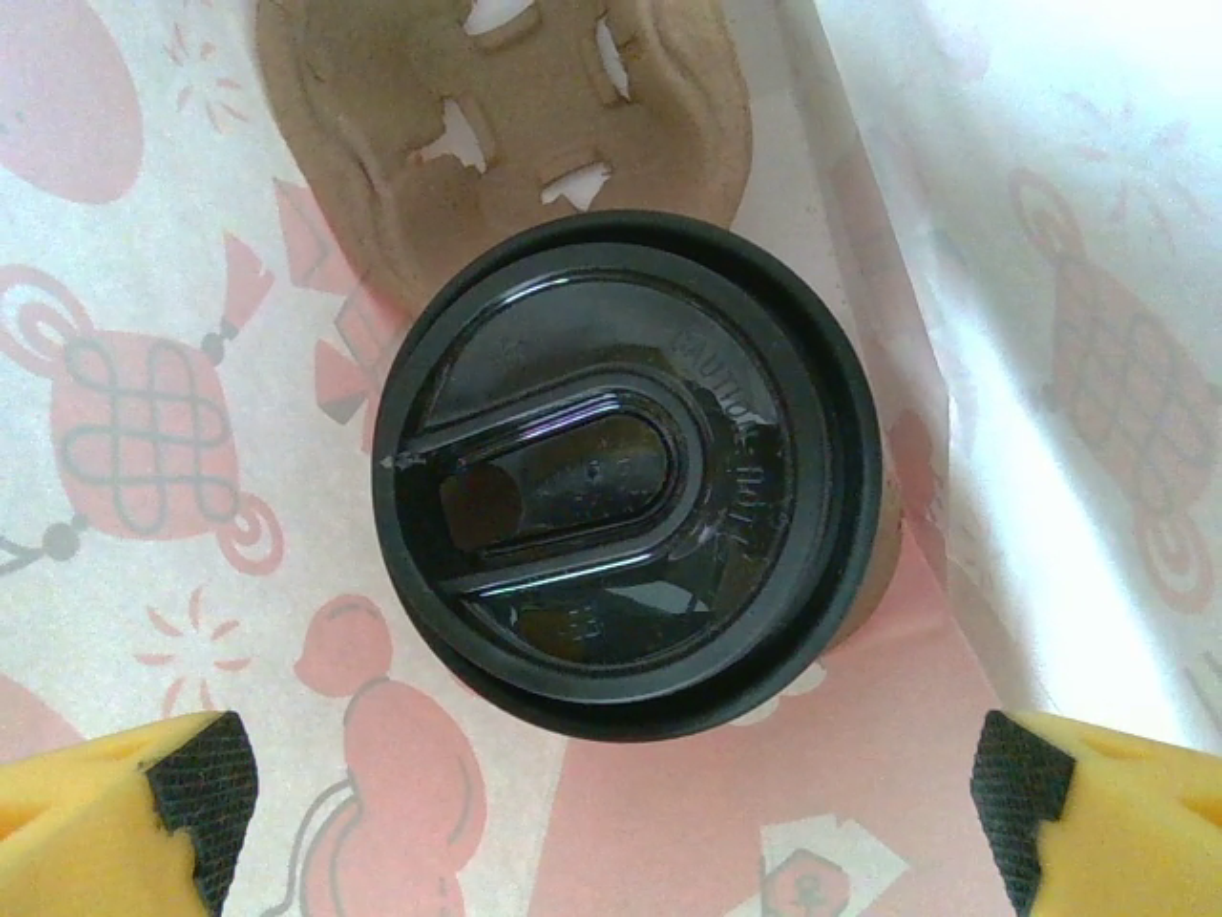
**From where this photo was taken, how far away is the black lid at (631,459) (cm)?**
12.3 cm.

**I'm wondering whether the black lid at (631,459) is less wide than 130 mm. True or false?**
True.

